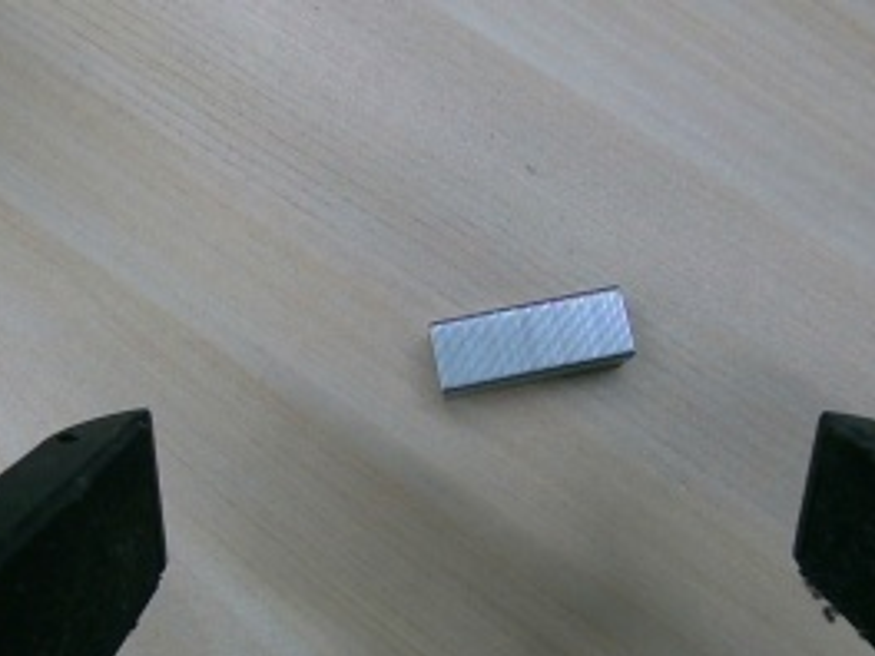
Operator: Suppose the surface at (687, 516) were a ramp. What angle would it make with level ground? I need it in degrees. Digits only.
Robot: 0
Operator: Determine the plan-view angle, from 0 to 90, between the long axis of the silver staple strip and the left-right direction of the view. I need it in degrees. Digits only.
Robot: 11
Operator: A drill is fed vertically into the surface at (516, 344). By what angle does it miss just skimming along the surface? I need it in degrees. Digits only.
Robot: 89
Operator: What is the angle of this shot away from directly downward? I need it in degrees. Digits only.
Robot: 13
